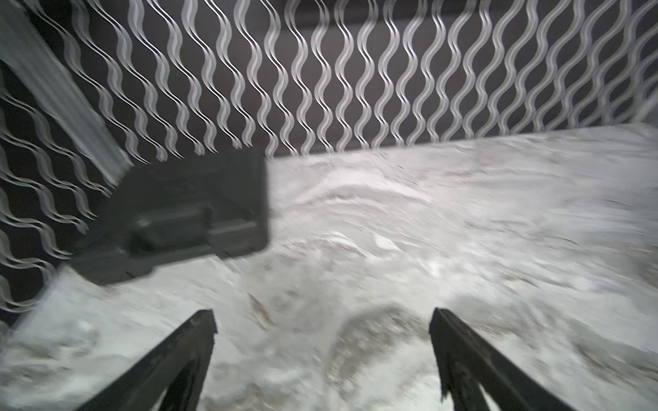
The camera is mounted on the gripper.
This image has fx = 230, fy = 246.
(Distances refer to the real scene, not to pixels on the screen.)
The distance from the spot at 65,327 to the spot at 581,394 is 56.1 centimetres.
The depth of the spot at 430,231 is 34.6 centimetres.
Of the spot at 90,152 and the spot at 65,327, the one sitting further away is the spot at 90,152.
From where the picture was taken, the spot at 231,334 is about 26.5 centimetres away.
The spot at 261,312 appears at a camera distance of 27.9 centimetres.
